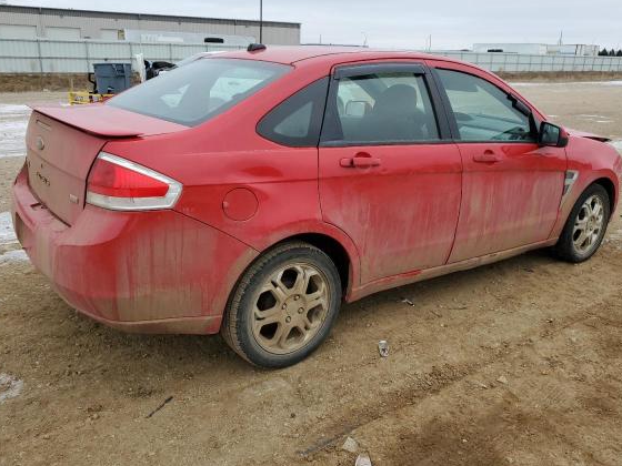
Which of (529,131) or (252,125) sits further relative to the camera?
(529,131)

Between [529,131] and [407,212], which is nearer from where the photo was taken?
[407,212]

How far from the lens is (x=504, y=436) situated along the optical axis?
2.73 metres

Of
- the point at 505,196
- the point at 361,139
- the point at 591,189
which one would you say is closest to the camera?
the point at 361,139

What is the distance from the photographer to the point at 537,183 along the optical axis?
416cm

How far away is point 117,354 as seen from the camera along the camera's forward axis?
10.8 feet

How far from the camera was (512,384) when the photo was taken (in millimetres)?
3134

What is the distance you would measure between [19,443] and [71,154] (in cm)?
133

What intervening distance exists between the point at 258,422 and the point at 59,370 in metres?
1.16

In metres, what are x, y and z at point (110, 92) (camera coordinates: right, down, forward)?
(-5.00, -3.50, 14.38)

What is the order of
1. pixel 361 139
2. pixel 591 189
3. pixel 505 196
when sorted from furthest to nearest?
pixel 591 189, pixel 505 196, pixel 361 139

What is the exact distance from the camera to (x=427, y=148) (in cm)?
349

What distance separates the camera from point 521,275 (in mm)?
4623

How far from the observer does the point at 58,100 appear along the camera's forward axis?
18973 mm

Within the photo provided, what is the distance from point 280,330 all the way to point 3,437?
1373mm

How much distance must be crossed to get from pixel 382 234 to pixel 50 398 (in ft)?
6.39

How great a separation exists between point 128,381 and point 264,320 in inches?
31.1

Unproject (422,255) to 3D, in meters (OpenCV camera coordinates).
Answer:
(0.70, 0.14, 3.63)

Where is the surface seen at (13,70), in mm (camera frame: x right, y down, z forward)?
(-13273, -7271, 25713)

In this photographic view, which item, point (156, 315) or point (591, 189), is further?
point (591, 189)

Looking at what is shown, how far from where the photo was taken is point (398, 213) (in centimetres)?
338

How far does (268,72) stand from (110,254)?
1.32m

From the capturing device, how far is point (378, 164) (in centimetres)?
323
